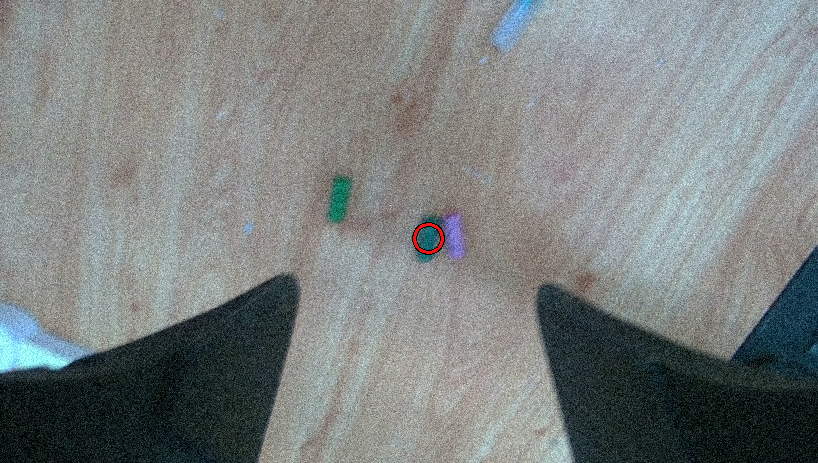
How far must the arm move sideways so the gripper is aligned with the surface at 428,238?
Right by 0.7cm
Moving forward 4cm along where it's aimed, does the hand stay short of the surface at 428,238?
Yes
